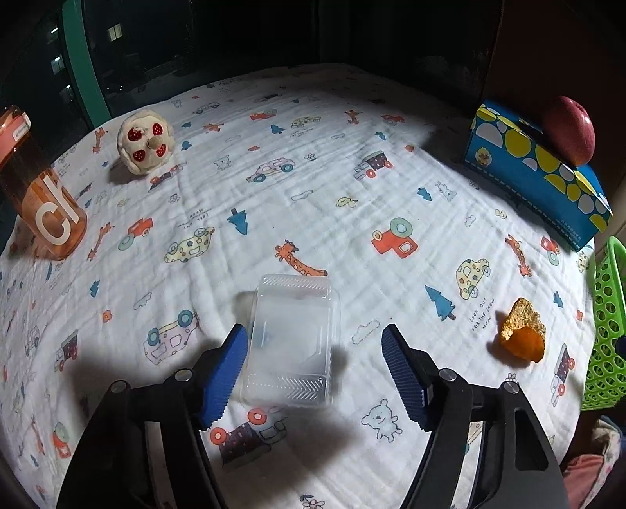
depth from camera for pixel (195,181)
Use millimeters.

About 229 mm

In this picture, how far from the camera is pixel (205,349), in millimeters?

About 140 mm

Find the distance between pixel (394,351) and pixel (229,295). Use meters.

About 0.114 m

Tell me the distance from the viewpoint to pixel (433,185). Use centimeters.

About 22.1 cm

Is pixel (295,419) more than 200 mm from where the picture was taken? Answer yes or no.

No

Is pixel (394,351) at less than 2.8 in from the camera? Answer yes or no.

No

